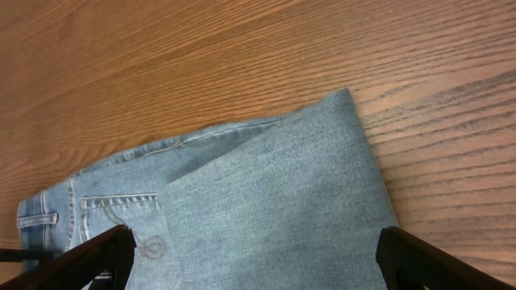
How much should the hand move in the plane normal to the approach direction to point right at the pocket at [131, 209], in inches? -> The sideways and vertical offset from the gripper's axis to the pocket at [131, 209] is 5.3 inches to the left and 4.3 inches down.
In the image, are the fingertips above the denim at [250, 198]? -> No.
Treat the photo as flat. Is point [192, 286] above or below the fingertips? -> In the photo, point [192, 286] is below the fingertips.
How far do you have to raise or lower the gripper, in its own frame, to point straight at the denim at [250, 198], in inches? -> For the arm to point straight at the denim at [250, 198], its up/down shift in gripper coordinates is 2.5 inches down.
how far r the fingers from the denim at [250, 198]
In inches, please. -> It measures 5.0 inches.
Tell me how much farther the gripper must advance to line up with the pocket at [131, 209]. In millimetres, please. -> Approx. 153 millimetres.
